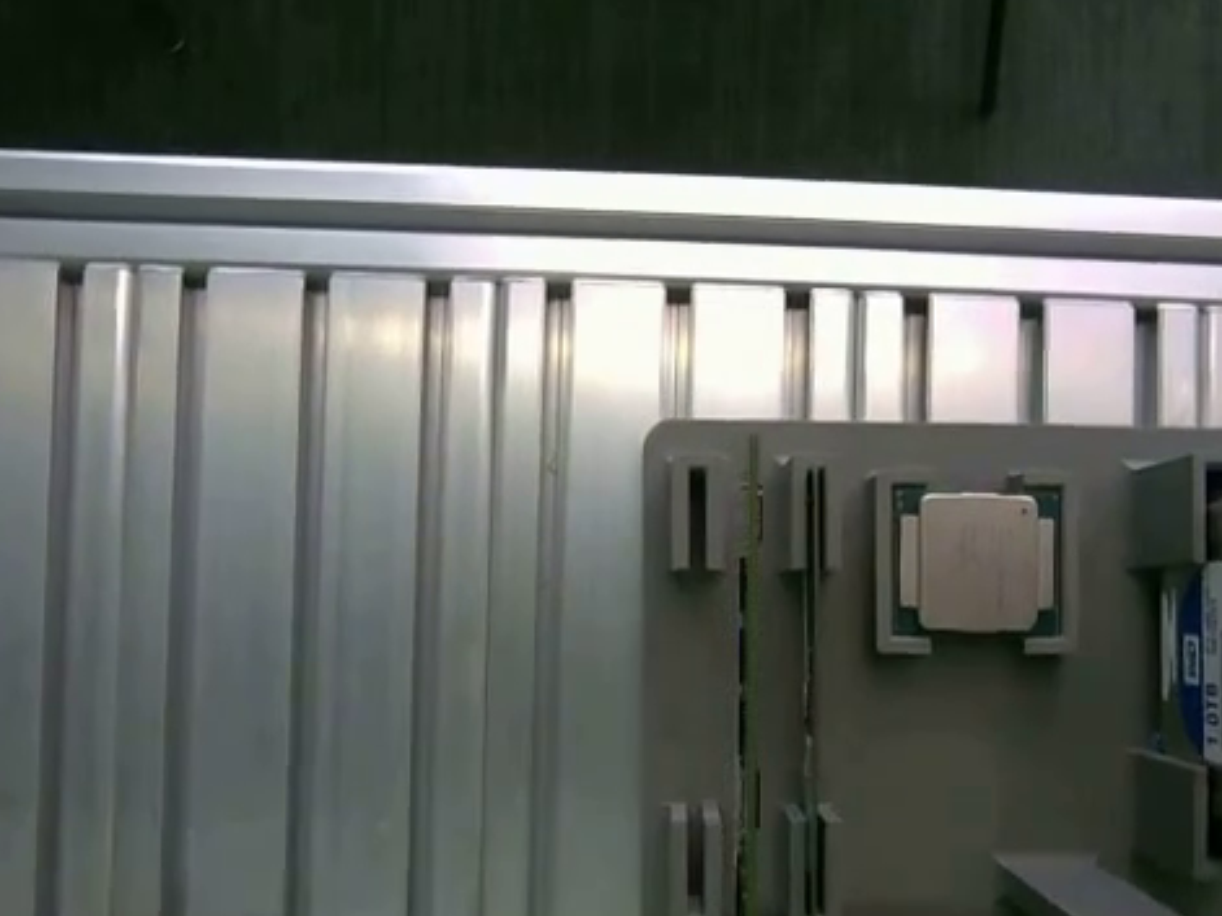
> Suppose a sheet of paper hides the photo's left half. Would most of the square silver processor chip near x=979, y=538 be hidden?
no
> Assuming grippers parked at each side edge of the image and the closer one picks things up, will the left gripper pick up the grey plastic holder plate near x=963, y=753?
no
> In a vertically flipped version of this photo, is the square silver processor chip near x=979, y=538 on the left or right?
right
